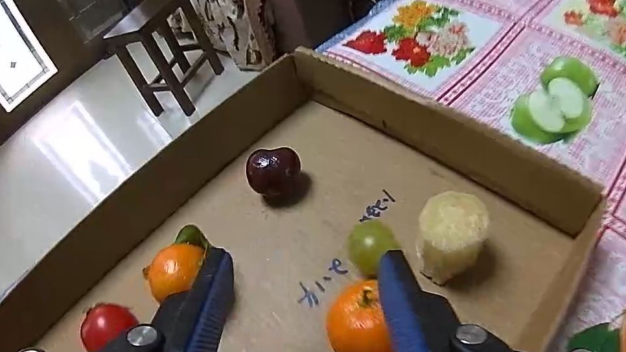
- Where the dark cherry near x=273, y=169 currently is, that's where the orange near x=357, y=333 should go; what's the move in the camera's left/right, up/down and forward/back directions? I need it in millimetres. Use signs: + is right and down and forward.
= (-35, -57, +76)
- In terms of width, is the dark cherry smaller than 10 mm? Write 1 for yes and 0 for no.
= 0
